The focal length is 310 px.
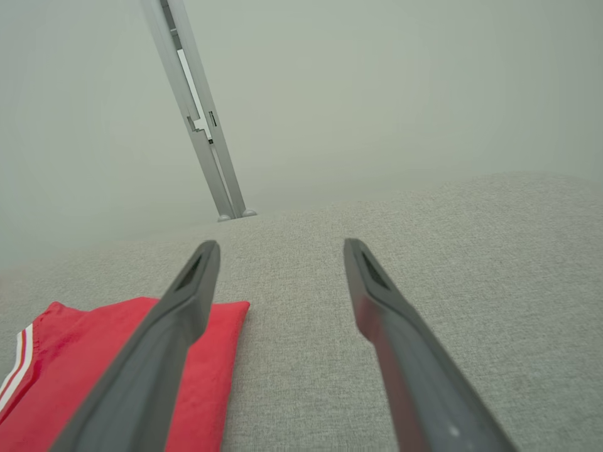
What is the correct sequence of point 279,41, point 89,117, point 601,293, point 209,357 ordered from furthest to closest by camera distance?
point 89,117
point 279,41
point 601,293
point 209,357

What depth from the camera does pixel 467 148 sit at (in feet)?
2.48

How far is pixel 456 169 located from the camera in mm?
779

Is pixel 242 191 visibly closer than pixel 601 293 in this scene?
No

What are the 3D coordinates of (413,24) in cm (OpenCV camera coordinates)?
(22.3, -40.2, 63.0)

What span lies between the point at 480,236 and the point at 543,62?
58.1cm

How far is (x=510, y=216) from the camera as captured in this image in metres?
0.36

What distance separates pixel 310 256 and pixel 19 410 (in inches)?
11.16

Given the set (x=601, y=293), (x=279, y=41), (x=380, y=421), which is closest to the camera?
(x=380, y=421)

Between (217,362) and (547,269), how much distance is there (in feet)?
0.93

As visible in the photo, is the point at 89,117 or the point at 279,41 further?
the point at 89,117

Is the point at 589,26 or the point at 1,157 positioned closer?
the point at 589,26

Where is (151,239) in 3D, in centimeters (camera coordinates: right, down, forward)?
(-24.3, 2.2, 48.3)

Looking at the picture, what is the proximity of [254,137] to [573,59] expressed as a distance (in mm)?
690

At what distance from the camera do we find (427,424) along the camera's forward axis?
6.0cm

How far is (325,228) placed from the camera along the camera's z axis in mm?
402

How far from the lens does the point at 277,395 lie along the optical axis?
0.711 ft

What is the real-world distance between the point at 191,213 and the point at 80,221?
1.089 feet

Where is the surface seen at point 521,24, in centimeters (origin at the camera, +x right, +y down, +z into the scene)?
(43.7, -40.1, 63.7)

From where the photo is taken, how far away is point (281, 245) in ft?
1.25

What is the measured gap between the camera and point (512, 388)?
0.20 m

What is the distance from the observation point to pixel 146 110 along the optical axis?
2.273ft

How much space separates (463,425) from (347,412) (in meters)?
0.17
